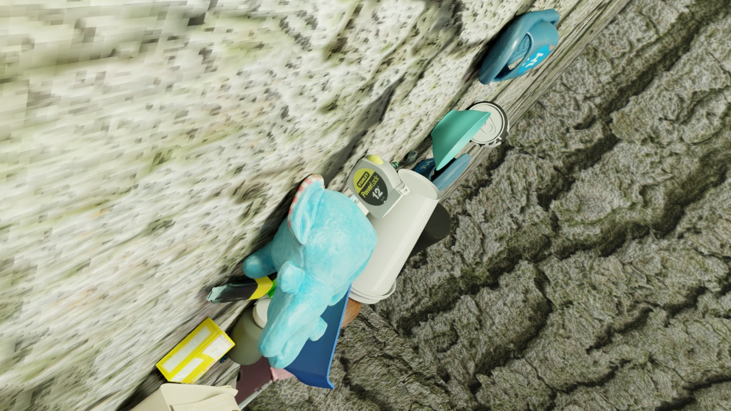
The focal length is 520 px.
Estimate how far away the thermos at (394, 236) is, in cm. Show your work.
Edges: (419, 174), (356, 300)
True size parallel to the image plane: about 24.1 cm
Apparent size = sqrt((419 - 356)^2 + (300 - 174)^2) = 141 px
Distance = focal length * true size / apparent size = 520 * 24.1 / 141 = 88.9 cm
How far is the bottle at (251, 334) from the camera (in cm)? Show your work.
Edges: (258, 299), (248, 365)
True size parallel to the image plane: about 9.4 cm
Apparent size = sqrt((258 - 248)^2 + (365 - 299)^2) = 67 px
Distance = focal length * true size / apparent size = 520 * 9.4 / 67 = 73.0 cm
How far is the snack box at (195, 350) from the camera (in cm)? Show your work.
Edges: (167, 381), (222, 330)
True size parallel to the image plane: about 9.3 cm
Apparent size = sqrt((222 - 167)^2 + (381 - 330)^2) = 75 px
Distance = focal length * true size / apparent size = 520 * 9.3 / 75 = 64.5 cm
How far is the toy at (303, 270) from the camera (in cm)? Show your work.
Edges: (360, 208), (258, 347)
True size parallel to the image plane: about 17.1 cm
Apparent size = sqrt((360 - 258)^2 + (347 - 208)^2) = 172 px
Distance = focal length * true size / apparent size = 520 * 17.1 / 172 = 51.7 cm
